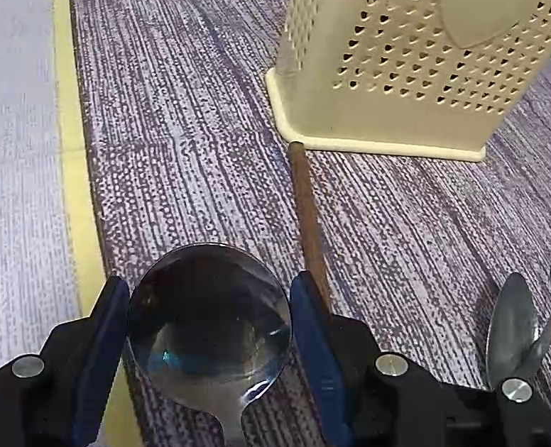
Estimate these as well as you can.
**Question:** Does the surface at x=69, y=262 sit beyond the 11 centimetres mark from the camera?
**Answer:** Yes

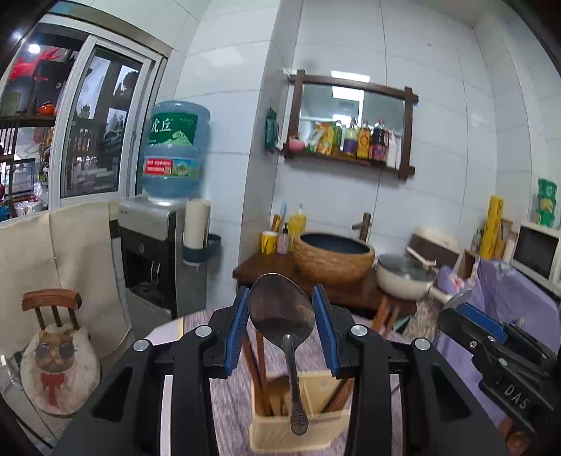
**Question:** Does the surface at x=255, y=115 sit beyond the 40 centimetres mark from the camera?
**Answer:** Yes

